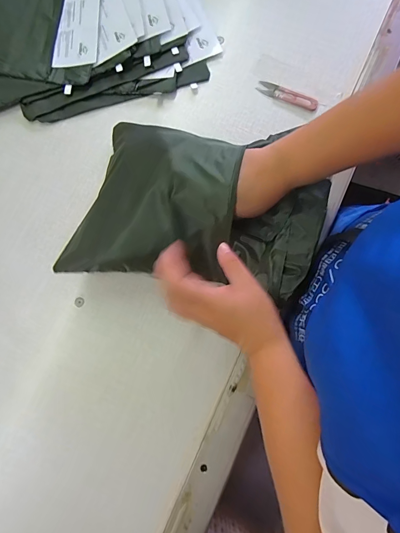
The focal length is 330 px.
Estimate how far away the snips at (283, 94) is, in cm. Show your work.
Endpoints: (258, 85), (318, 107)
Real size ~ 10.6 cm
Size in pixels = sqrt((318 - 258)**2 + (107 - 85)**2) = 64 px
Depth = focal length * real size / size in pixels = 330 * 10.6 / 64 = 54.7 cm
